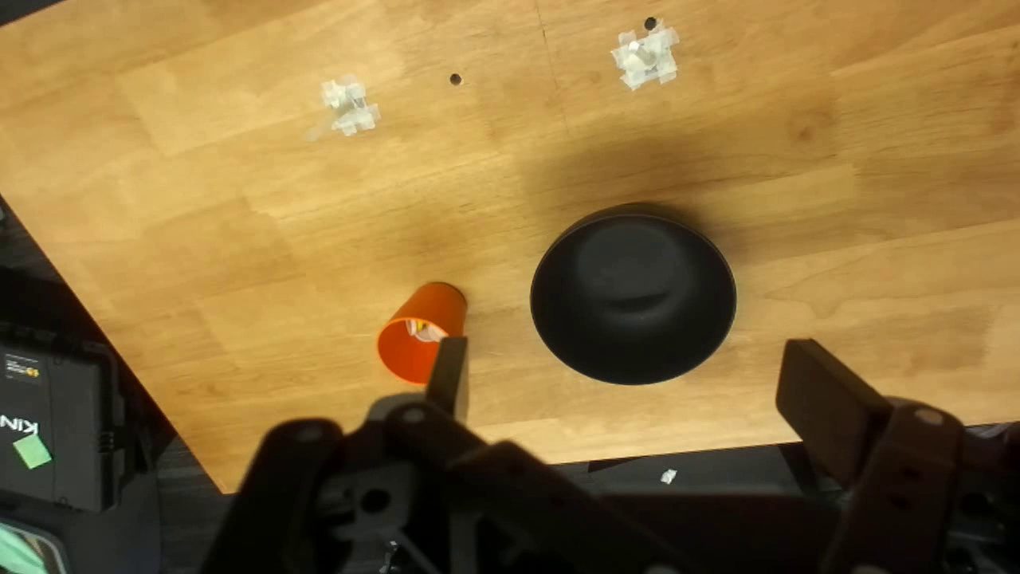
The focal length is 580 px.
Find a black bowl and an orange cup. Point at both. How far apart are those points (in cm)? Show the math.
Black bowl: at (633, 299), depth ~ 56.0 cm
Orange cup: at (436, 306), depth ~ 54.0 cm
Offset across the image ~ 18.6 cm
Depth offset = 56.0 - 54.0 = 2.0 cm
Total distance = sqrt(offset across the image**2 + depth offset**2) = sqrt(18.6**2 + 2.0**2) = 18.7 cm
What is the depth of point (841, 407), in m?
0.131
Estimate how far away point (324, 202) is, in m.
0.565
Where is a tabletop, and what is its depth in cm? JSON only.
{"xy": [255, 190], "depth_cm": 57.0}
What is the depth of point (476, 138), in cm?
50.8
